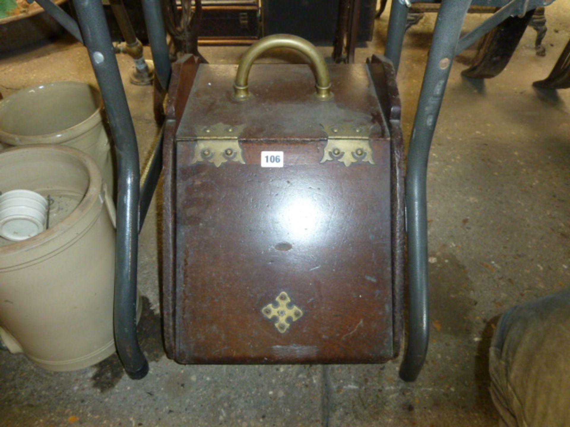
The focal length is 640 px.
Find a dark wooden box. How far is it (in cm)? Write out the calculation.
Pixel: (283, 218)
Edges: (281, 361), (285, 65)
Size in the image = √((285 - 281)² + (361 - 65)²) = 296 px
Actual size ≈ 40.7 cm
Distance = focal length × actual size / size in the image = 640 × 40.7 / 296 = 88.0 cm
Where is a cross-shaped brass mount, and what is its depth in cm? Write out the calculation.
Pixel: (282, 312)
Edges: (267, 304), (296, 320)
Size in the image = √((296 - 267)² + (320 - 304)²) = 33 px
Actual size ≈ 4.6 cm
Distance = focal length × actual size / size in the image = 640 × 4.6 / 33 = 89.2 cm
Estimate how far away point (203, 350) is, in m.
0.892
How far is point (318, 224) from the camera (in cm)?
87.9
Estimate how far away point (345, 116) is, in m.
0.881
